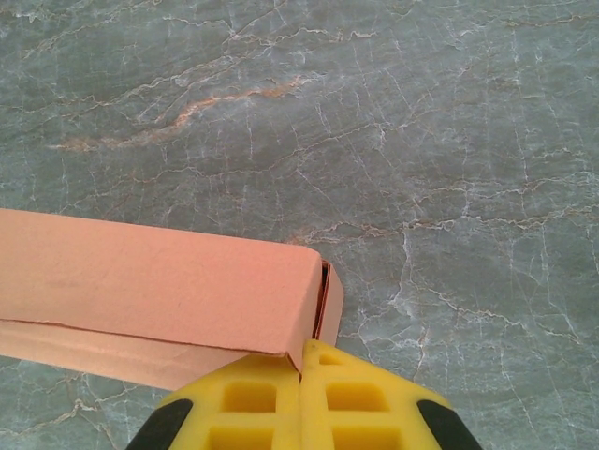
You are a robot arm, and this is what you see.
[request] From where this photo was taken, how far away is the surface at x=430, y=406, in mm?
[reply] about 62 mm
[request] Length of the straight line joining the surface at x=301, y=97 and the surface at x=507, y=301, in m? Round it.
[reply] about 0.16 m
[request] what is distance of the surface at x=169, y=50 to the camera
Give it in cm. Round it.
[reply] about 25 cm
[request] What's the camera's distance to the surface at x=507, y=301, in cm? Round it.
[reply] about 19 cm
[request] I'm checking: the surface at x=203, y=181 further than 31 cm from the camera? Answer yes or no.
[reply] no
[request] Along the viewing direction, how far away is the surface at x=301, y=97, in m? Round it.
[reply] about 0.23 m
